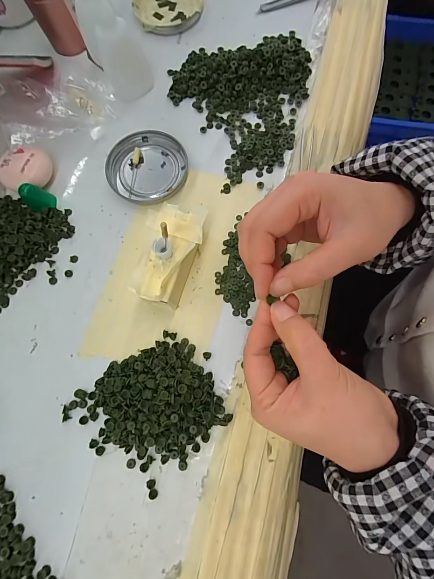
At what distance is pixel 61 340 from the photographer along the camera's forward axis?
0.924 ft

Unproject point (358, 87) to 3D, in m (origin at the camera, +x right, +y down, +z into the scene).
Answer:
(0.150, -0.213, 0.307)

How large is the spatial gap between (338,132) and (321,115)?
2.6 centimetres

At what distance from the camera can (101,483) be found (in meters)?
0.25

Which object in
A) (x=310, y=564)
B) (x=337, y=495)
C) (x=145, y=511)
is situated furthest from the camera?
(x=310, y=564)

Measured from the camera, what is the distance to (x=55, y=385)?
0.27 m

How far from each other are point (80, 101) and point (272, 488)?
411 mm

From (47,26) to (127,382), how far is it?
1.234 ft

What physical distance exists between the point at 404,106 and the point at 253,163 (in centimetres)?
80.5

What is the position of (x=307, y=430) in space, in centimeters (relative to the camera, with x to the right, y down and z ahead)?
(5.5, 8.4, 17.8)

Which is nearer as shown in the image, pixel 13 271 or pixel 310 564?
pixel 13 271

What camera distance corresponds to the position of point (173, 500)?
0.24 m

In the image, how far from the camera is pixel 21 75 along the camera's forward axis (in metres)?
0.32

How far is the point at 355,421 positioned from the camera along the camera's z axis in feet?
0.55

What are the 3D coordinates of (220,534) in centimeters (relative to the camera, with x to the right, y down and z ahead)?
(0.4, 18.1, 22.7)

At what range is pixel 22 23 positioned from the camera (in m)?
0.37

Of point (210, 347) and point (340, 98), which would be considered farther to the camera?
point (340, 98)

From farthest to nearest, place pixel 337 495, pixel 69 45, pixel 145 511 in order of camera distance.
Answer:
1. pixel 69 45
2. pixel 145 511
3. pixel 337 495

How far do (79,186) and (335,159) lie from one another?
0.26 m

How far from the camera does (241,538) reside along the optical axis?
22.5 cm

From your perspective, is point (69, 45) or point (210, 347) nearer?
point (210, 347)

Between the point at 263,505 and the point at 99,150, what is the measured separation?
0.36m

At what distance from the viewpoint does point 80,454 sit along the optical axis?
0.837 ft
